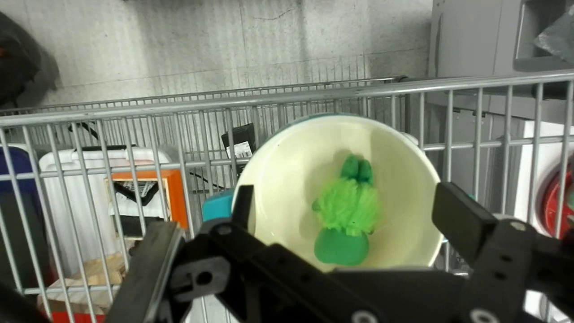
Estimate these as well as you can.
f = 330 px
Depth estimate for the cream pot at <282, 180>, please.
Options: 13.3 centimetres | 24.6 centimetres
24.6 centimetres

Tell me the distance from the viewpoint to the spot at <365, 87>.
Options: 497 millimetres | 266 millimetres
266 millimetres

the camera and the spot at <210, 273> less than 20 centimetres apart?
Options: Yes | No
Yes

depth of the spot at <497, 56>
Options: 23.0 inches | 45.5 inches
23.0 inches

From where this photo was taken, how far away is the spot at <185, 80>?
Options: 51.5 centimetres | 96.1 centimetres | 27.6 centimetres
96.1 centimetres

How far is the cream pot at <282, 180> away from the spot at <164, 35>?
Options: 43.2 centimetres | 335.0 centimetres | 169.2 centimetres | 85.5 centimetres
85.5 centimetres

